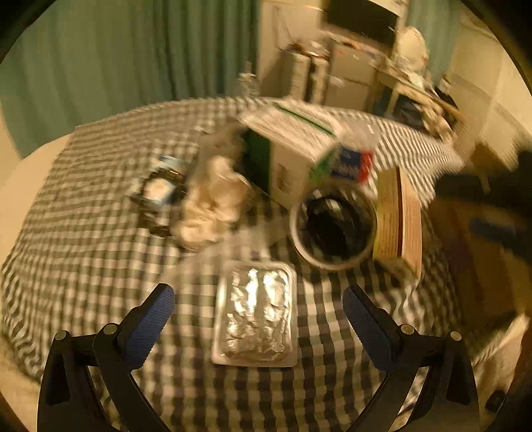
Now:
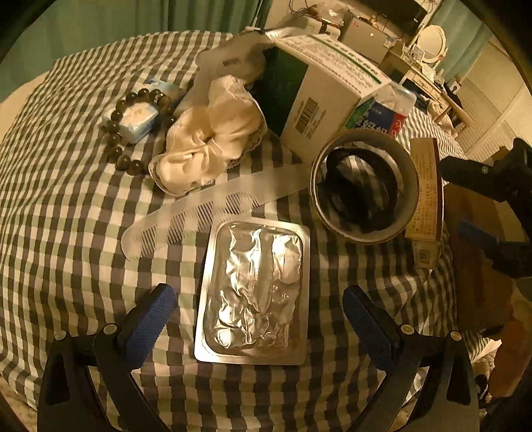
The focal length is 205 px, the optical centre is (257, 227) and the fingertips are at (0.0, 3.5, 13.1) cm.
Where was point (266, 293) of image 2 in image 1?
[262, 314]
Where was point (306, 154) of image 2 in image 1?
[289, 205]
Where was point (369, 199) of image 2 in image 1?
[346, 232]
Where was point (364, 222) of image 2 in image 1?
[344, 253]
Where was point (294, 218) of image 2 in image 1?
[282, 258]
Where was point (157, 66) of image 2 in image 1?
[166, 141]
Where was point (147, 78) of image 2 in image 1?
[160, 153]
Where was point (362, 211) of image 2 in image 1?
[340, 244]
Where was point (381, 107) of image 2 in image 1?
[348, 152]
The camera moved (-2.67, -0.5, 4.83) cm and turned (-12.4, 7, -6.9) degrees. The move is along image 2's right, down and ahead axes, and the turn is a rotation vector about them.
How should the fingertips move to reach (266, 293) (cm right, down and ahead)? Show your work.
Same point in image 1: (262, 314)
Lens distortion: small
With the camera's turn undone = (262, 314) rotated by (12.4, -7, 6.9) degrees = (230, 264)
Disparity in x = 230 - 266 = -36 px
Pixels from centre = 230 - 257 = -27 px
Depth = (focal length · move right - pixels from centre · move ahead) / disparity = (205 · (-2.67) - (-27) · 4.83) / (-36) = (-547.35 - (-130.41)) / (-36) = -416.94 / (-36) = 11.6 cm
Right of the camera ≈ 0.5 cm
Down from the camera ≈ 3.9 cm
Offset = (right, down, depth) - fingertips = (0.5, 3.9, 11.6) - (0.0, 3.5, 13.1) = (0.5, 0.4, -1.5) cm
Between the fingers? yes
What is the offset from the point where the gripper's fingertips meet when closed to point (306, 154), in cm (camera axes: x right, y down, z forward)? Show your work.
Same point in image 1: (289, 205)
Lens distortion: too large to triangulate
Depth ≈ 15.2 cm
Right of the camera ≈ 3.9 cm
Down from the camera ≈ -5.8 cm
Offset = (right, down, depth) - fingertips = (3.9, -5.8, 15.2) - (0.0, 3.5, 13.1) = (3.9, -9.3, 2.1) cm
Between the fingers? no
